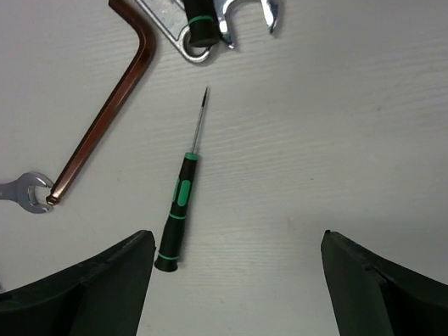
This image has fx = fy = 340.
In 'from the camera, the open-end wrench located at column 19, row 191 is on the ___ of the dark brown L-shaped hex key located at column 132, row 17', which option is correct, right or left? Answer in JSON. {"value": "left"}
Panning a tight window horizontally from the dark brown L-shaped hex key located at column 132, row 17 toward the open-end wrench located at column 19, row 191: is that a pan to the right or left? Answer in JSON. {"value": "left"}
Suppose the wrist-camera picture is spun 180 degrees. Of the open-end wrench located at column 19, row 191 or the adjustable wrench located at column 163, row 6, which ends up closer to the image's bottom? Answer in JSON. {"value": "the adjustable wrench"}
